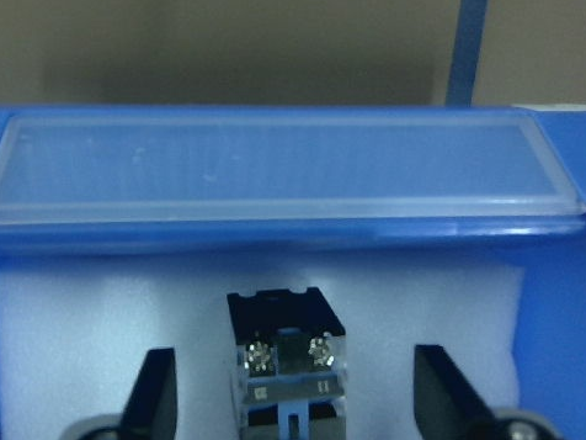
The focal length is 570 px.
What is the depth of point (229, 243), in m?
0.145
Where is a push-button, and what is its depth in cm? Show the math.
Position in the image: (286, 364)
Opposite edges: (233, 379), (345, 373)
Size in pixels = √((345 - 233)² + (379 - 373)²) = 112 px
Actual size ≈ 3.1 cm
Distance from the camera = focal length × actual size / size in pixels = 570 × 3.1 / 112 = 15.8 cm
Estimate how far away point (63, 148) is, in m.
0.145
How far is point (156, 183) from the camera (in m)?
0.141
